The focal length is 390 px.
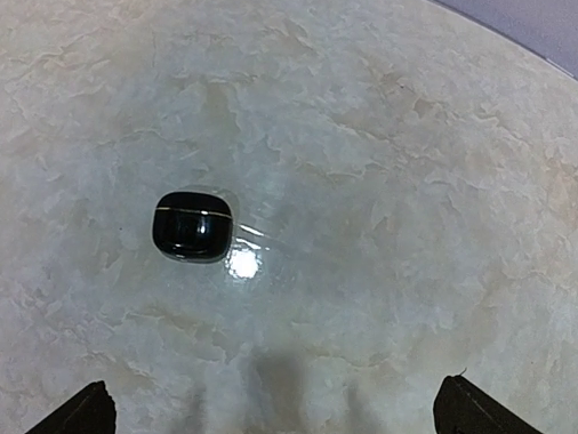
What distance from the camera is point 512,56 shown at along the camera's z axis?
346 mm

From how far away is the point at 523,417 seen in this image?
25.6 cm

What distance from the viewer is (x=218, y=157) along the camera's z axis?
0.949 ft

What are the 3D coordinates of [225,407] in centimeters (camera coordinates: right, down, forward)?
(-4.2, 13.1, 24.5)

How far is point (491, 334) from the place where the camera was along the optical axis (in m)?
0.27

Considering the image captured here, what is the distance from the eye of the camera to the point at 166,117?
29.4 cm

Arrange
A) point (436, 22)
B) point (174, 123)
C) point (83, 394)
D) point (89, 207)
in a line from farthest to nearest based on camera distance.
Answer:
1. point (436, 22)
2. point (174, 123)
3. point (89, 207)
4. point (83, 394)

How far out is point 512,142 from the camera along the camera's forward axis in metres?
0.32

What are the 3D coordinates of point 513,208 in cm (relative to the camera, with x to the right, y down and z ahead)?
(19.5, -0.6, 30.1)

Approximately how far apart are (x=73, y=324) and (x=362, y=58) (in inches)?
12.70

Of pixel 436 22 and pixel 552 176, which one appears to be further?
pixel 436 22

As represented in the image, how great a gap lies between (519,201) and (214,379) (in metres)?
0.29

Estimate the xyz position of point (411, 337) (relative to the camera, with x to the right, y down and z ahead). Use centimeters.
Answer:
(9.0, 8.8, 26.7)

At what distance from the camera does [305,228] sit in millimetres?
281

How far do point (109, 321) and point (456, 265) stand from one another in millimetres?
263

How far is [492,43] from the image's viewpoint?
0.35 metres

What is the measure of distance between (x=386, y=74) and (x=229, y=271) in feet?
0.70

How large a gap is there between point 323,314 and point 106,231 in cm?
16.9

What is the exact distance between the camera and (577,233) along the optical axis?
0.30 meters

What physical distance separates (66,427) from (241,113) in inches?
10.47

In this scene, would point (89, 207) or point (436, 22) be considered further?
point (436, 22)

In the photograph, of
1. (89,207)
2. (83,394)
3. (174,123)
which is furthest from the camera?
(174,123)

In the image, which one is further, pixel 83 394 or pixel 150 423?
pixel 150 423
